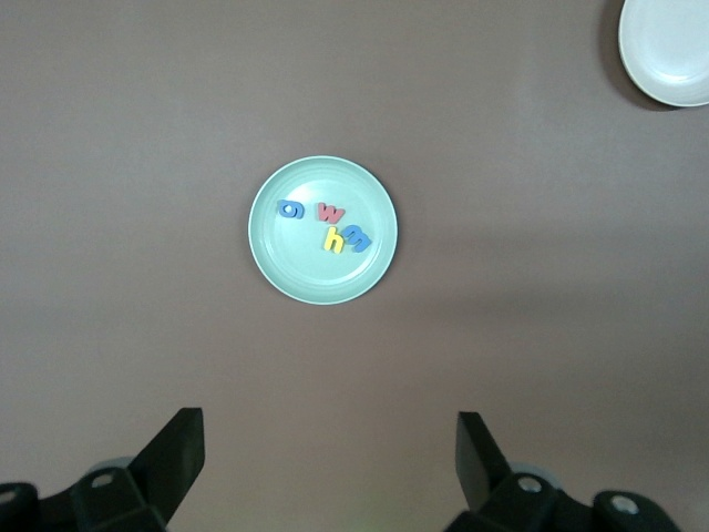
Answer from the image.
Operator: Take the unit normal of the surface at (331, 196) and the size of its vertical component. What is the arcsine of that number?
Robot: 90°.
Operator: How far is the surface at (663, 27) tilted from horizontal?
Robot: 1°.
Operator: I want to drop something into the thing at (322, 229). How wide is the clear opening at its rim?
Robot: 0.188 metres.
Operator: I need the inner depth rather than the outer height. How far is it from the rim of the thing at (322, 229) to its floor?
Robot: 0.021 metres.
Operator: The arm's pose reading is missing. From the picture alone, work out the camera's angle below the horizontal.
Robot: 81°.
